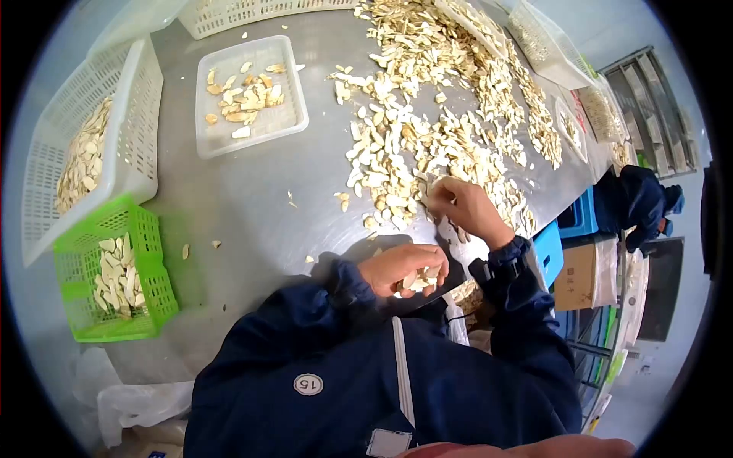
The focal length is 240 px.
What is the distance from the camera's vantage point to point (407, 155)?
1.423 feet

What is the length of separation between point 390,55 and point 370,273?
0.478 m

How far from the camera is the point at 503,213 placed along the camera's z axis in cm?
46.0

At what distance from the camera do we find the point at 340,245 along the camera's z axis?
1.268ft

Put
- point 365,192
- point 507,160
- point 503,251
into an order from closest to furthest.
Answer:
point 503,251 → point 365,192 → point 507,160

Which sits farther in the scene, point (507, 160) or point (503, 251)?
point (507, 160)

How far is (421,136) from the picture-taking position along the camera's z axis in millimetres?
439

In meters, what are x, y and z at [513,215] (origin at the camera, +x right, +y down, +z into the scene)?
(0.369, -0.014, 0.479)

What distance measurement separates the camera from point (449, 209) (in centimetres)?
36.6

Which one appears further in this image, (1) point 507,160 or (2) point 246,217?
(1) point 507,160

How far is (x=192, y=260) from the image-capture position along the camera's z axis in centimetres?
33.8

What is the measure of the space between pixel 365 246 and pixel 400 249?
0.077 meters

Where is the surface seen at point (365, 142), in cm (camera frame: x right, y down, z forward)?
(1.0, -14.2, 40.9)

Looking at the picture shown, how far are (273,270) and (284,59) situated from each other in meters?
0.413

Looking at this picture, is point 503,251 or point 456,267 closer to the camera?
point 503,251

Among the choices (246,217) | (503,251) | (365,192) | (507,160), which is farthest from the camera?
(507,160)

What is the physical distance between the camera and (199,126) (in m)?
0.322

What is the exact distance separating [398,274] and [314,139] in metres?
0.266

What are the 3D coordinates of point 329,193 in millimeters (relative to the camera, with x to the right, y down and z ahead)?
(-51, -46, 393)

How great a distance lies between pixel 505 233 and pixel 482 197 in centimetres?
7.0

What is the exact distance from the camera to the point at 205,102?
33.3cm

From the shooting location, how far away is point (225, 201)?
1.163 feet

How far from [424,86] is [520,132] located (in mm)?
329
